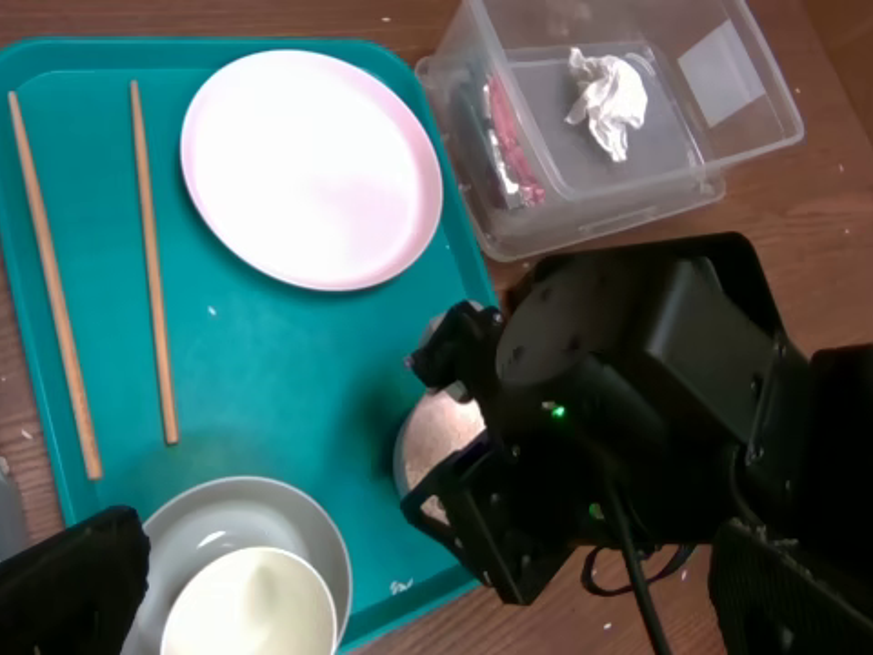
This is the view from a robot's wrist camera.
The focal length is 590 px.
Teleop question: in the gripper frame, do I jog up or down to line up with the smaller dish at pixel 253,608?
Go down.
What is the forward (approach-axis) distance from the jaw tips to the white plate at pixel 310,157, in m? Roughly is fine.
Something like 0.37 m.
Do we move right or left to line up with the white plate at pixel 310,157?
From what I can see, left.
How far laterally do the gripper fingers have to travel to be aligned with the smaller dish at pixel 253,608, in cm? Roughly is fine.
About 8 cm to the left, I think.
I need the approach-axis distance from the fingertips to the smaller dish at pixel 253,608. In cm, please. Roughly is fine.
Around 11 cm forward.
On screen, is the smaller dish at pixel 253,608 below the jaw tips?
Yes.
